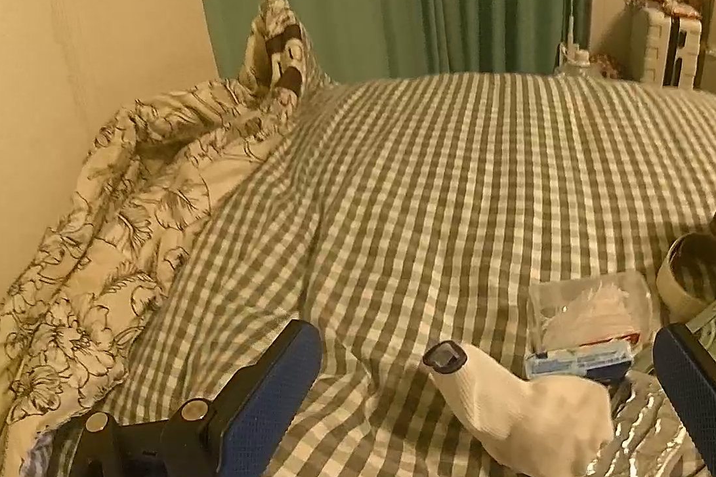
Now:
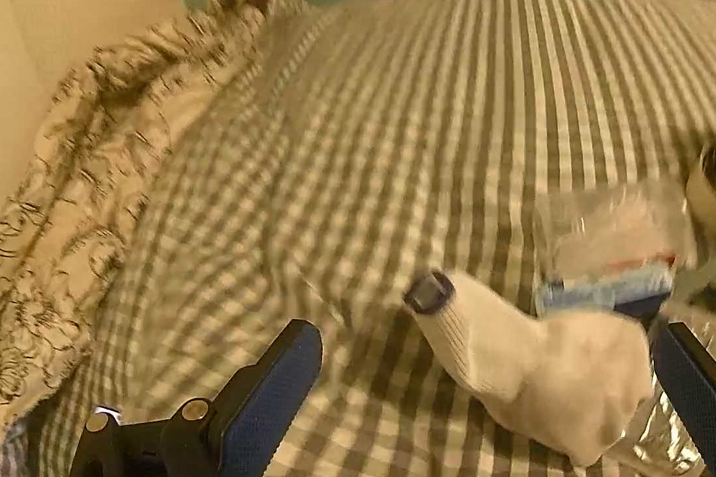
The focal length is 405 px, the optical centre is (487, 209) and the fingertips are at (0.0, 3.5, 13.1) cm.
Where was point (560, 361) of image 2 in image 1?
[542, 412]
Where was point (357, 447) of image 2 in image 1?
[385, 469]
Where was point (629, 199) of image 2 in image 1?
[604, 289]
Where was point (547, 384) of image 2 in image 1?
[532, 428]
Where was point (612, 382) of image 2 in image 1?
[581, 428]
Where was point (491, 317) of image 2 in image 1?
[491, 376]
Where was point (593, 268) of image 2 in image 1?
[572, 344]
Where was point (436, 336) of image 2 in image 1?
[448, 389]
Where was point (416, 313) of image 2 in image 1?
[433, 371]
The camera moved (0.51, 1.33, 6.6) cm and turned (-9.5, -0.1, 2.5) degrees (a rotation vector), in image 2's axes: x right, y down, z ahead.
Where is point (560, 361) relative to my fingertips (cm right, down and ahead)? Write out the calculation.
In image 1: (542, 412)
Lens distortion: too large to triangulate
Depth ≈ 16.7 cm
Right of the camera ≈ 3.2 cm
Down from the camera ≈ 6.7 cm
Offset = (right, down, depth) - fingertips = (3.2, 6.7, 16.7) - (0.0, 3.5, 13.1) = (3.2, 3.2, 3.6) cm
Would closing now pinch that exact spot? no
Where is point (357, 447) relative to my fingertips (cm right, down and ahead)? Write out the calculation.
In image 1: (385, 469)
Lens distortion: too large to triangulate
Depth ≈ 15.2 cm
Right of the camera ≈ -5.8 cm
Down from the camera ≈ 10.7 cm
Offset = (right, down, depth) - fingertips = (-5.8, 10.7, 15.2) - (0.0, 3.5, 13.1) = (-5.8, 7.2, 2.1) cm
Would closing now pinch that exact spot? no
